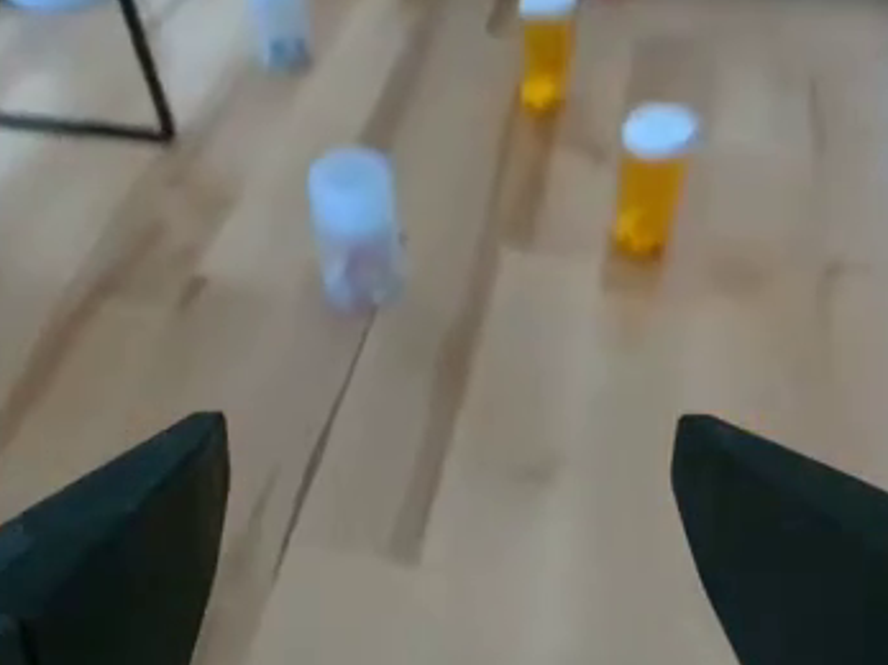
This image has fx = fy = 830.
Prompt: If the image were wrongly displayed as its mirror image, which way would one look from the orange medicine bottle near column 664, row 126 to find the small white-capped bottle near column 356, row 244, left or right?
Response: Right

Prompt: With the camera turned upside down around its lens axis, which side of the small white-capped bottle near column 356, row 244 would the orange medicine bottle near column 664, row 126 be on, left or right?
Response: Left

